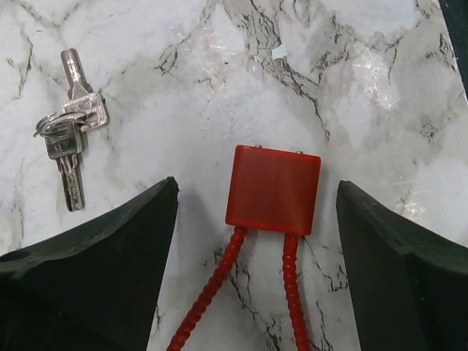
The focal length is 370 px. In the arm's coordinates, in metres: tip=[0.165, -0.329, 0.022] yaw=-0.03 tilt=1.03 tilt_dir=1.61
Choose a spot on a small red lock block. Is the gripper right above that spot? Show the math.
Small red lock block: pixel (273, 182)
Spot straight below the gripper: (256, 191)
Gap right in the picture ≈ 0.009 m
Gap up in the picture ≈ 0.003 m
Picture right, in the arm's axes = (cos(yaw), sin(yaw)) = (cos(-0.03), sin(-0.03)) = (1.000, -0.030)
Picture up, in the arm's axes = (-sin(yaw), cos(yaw)) = (0.030, 1.000)
Move = gap right × picture right + gap up × picture up = 0.009 × (1.000, -0.030) + 0.003 × (0.030, 1.000) = (0.009, 0.003) m
Goal = tip + move = (0.165, -0.329) + (0.009, 0.003) = (0.174, -0.326) m
Distance to move = √(0.009² + 0.003²) = 0.009 m
Lined up (within 0.02 m)? 0.009 < 0.02, so yes
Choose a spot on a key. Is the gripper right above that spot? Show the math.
Key: pixel (85, 100)
Spot straight below the gripper: (256, 191)
Gap right in the picture ≈ -0.079 m
Gap up in the picture ≈ 0.042 m
Picture right, in the arm's axes = (cos(yaw), sin(yaw)) = (cos(-0.03), sin(-0.03)) = (1.000, -0.030)
Picture up, in the arm's axes = (-sin(yaw), cos(yaw)) = (0.030, 1.000)
Move = gap right × picture right + gap up × picture up = -0.079 × (1.000, -0.030) + 0.042 × (0.030, 1.000) = (-0.078, 0.044) m
Goal = tip + move = (0.165, -0.329) + (-0.078, 0.044) = (0.087, -0.285) m
Distance to move = √((-0.078)² + 0.044²) = 0.090 m
Lined up (within 0.02 m)? 0.090 ≥ 0.02, so no
